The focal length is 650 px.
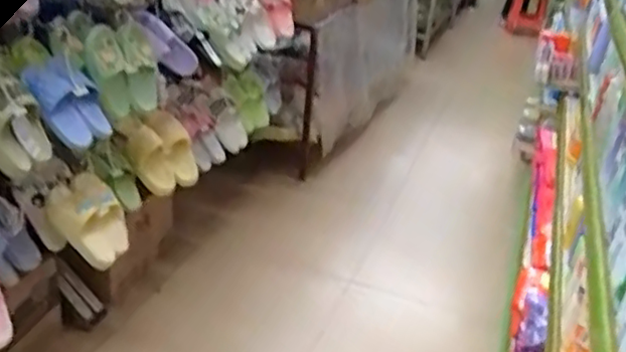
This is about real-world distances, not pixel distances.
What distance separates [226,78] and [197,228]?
1.900 feet

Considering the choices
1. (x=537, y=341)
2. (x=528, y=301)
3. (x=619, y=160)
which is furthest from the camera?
(x=528, y=301)

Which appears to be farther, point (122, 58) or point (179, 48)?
point (179, 48)

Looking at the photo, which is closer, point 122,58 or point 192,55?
point 122,58

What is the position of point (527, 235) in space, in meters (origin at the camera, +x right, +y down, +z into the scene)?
(0.768, 0.214, 2.311)

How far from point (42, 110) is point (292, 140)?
1.50 m

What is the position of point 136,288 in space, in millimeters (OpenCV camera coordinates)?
(-579, 367, 2117)

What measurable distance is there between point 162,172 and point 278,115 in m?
1.02

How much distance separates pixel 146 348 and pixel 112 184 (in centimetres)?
56.1

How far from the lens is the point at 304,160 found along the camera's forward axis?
9.421 ft

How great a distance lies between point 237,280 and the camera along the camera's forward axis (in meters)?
2.43

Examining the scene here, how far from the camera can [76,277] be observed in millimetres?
1999

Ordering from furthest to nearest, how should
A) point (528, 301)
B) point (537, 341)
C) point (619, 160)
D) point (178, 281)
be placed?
point (178, 281)
point (528, 301)
point (537, 341)
point (619, 160)

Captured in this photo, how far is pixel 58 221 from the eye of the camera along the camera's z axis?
1670mm

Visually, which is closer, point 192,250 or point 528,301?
point 528,301

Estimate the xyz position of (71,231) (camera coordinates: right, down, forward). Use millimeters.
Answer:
(-615, 143, 1650)

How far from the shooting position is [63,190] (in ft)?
5.58

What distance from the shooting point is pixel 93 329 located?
2.06 meters

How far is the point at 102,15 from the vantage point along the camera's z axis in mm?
1785

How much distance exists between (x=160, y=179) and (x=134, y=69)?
450mm

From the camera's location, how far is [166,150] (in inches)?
79.66

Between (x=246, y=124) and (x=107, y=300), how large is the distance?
0.84 metres

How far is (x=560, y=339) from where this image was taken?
1.38 m
